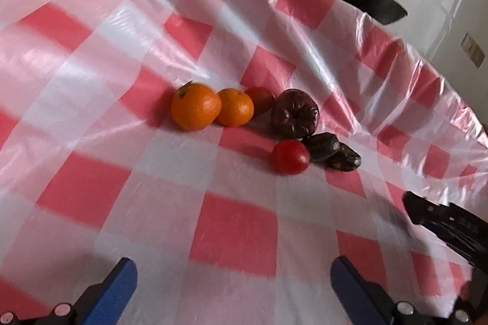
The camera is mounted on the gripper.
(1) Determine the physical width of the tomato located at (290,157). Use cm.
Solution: roughly 3.6 cm
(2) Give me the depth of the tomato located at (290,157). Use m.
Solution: Depth: 0.196 m.
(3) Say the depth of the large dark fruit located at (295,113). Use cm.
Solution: It's about 21.8 cm away.
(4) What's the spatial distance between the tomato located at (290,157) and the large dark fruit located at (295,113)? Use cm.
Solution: Around 5.5 cm, point to point.
